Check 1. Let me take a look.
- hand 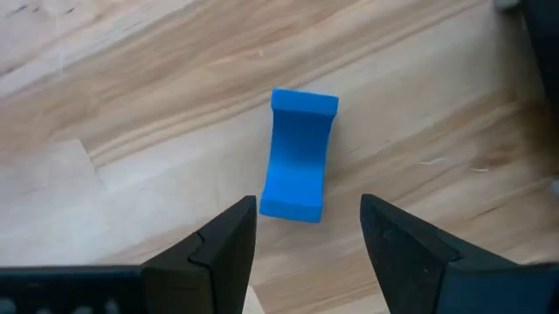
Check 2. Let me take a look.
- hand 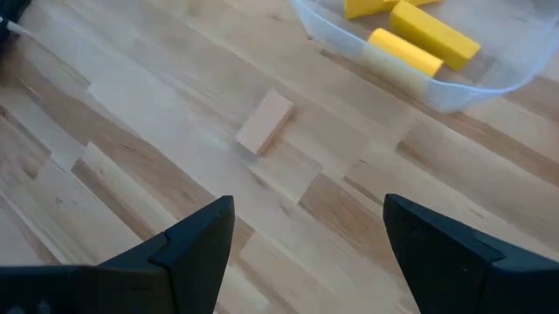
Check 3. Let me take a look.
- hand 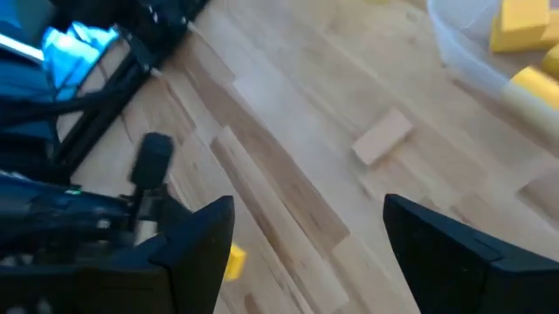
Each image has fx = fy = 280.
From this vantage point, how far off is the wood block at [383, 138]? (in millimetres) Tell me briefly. Roughly 295 millimetres from the viewpoint.
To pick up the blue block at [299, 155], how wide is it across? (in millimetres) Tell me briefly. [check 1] Something like 29 millimetres.
